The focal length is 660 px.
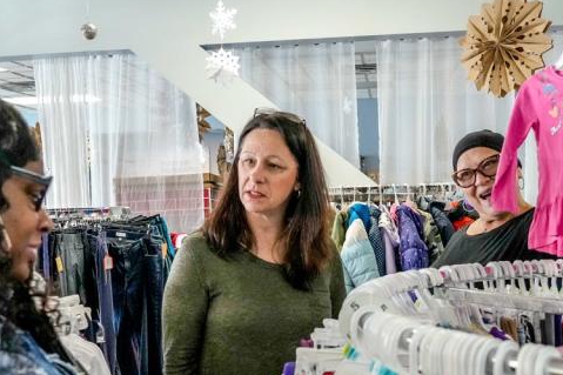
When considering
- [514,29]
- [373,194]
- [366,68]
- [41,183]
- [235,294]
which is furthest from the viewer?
[366,68]

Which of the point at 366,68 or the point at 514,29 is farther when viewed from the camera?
the point at 366,68

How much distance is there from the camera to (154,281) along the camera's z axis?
3680mm

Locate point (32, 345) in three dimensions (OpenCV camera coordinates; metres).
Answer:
(-0.39, 0.25, 1.00)

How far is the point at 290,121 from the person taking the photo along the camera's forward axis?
1.92 meters

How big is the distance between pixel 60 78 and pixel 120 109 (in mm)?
646

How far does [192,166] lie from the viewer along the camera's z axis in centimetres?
634

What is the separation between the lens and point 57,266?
3.55 metres

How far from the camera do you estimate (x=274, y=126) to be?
6.19ft

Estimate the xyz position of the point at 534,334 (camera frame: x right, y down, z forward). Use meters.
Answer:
(0.71, 0.41, 1.81)

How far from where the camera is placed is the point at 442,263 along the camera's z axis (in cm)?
246

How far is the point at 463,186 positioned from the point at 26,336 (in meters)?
2.00

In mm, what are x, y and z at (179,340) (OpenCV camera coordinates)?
(-270, 403, 1693)

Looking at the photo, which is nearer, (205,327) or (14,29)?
(205,327)

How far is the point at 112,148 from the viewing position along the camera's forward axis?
20.9 ft

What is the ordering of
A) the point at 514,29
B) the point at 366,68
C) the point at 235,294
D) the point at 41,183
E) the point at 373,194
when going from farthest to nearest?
the point at 366,68 > the point at 373,194 > the point at 514,29 > the point at 235,294 > the point at 41,183

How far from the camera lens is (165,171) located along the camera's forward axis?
634 cm

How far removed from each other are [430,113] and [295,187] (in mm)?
4206

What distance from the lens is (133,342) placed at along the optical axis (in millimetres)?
3600

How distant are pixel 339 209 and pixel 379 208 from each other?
1.58ft

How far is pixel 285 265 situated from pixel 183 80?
4494mm

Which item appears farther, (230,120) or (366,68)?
(366,68)

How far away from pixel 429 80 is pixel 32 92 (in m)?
7.07
